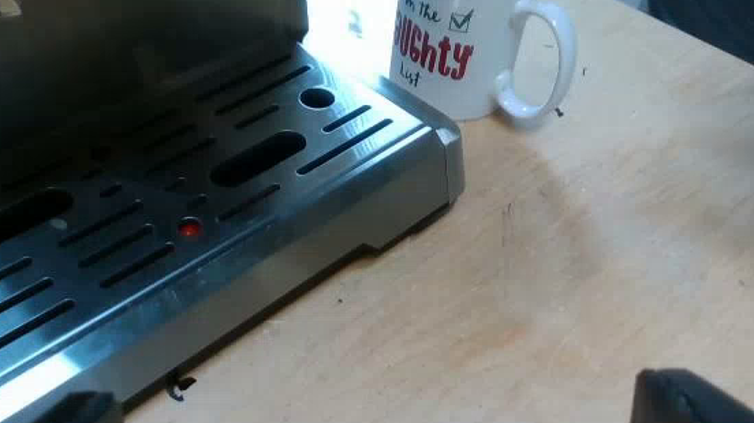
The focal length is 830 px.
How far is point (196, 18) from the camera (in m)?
0.426
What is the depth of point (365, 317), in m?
0.414
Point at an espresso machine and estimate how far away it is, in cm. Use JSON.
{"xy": [135, 161], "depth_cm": 39.7}
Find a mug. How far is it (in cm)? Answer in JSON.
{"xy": [447, 55], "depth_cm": 49.7}
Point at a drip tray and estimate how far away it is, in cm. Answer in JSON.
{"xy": [119, 253], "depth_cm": 35.4}
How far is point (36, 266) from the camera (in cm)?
34.5
